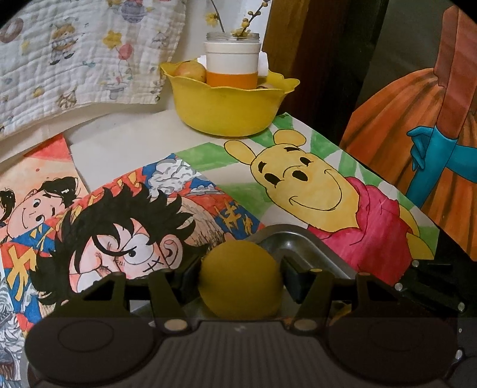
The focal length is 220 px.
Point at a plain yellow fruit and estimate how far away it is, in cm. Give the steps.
Location: (241, 286)
Edge pixels: (199, 279), (281, 281)
Span in pixels = sqrt((281 - 199)**2 + (281 - 279)**2) = 82 px
Actual span ~ 4.8 cm
Distance = focal length * actual span / span in pixels = 220 * 4.8 / 82 = 12.9 cm
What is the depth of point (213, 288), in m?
0.121
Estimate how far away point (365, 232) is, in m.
0.249
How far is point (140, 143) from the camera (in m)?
0.296
